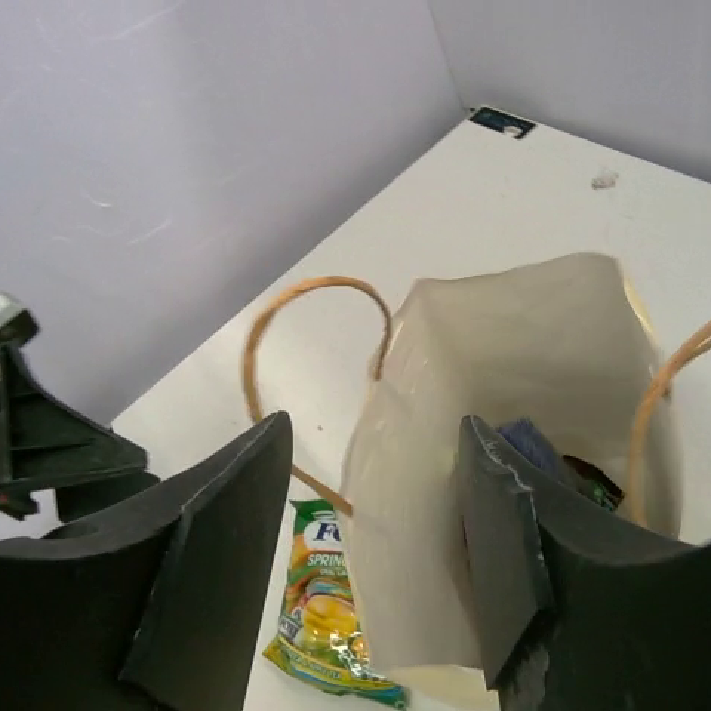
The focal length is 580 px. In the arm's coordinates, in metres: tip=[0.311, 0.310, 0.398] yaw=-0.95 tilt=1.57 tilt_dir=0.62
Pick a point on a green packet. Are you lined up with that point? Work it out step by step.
Green packet: at (317, 648)
Going straight down, the gripper lands at: (565, 689)
Offset right in the image ≈ -0.187 m
Offset up in the image ≈ 0.034 m
Image right, in the arm's axes = (cos(yaw), sin(yaw)) = (cos(-0.95), sin(-0.95)) = (0.582, -0.813)
Image up, in the arm's axes = (-sin(yaw), cos(yaw)) = (0.813, 0.582)
Move = offset right × image right + offset up × image up = -0.187 × (0.582, -0.813) + 0.034 × (0.813, 0.582) = (-0.081, 0.172) m
Target = tip + move = (0.311, 0.310) + (-0.081, 0.172) = (0.230, 0.482) m
Distance to move = √((-0.081)² + 0.172²) = 0.190 m
Lined up (within 0.02 m)? 0.190 ≥ 0.02, so no
